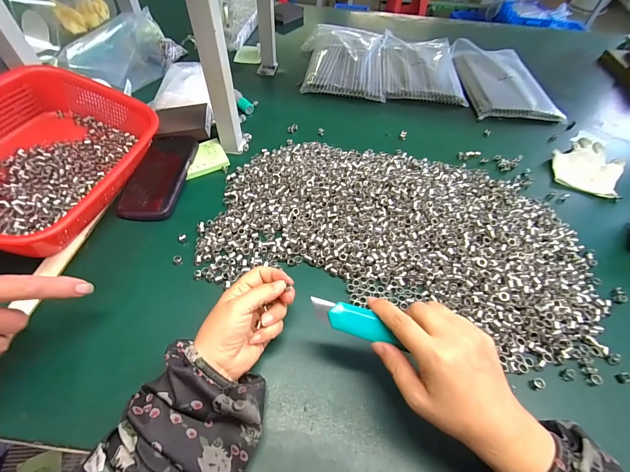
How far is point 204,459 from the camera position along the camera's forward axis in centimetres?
24.3

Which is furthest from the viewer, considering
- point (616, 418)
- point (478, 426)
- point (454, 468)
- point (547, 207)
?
point (547, 207)

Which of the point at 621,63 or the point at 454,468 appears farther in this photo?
the point at 621,63

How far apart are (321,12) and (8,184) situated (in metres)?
1.00

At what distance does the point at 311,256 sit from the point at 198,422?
8.45 inches

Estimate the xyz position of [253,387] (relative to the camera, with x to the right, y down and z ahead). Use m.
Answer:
(-0.054, 0.134, 0.268)

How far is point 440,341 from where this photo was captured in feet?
0.74

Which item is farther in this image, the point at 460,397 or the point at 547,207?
the point at 547,207

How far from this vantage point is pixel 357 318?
26.8 centimetres

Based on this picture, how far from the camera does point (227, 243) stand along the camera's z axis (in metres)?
0.41

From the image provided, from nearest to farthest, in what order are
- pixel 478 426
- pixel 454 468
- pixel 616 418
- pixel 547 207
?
pixel 478 426, pixel 454 468, pixel 616 418, pixel 547 207

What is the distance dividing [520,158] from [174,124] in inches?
24.52

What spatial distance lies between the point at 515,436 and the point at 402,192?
0.31 m

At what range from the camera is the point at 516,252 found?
1.310 ft

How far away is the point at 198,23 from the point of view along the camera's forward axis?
37.7cm

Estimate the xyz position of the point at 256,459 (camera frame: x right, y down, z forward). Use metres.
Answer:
(-0.052, 0.199, 0.270)

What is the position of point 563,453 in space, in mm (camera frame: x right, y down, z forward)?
(176, 154, 214)

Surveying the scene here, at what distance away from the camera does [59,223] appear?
0.35 meters

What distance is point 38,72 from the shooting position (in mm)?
453

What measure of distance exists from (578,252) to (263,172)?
0.47 m

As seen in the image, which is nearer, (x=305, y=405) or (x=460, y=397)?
(x=460, y=397)

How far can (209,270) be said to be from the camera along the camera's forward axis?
380 mm

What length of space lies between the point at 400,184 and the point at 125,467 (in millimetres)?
427
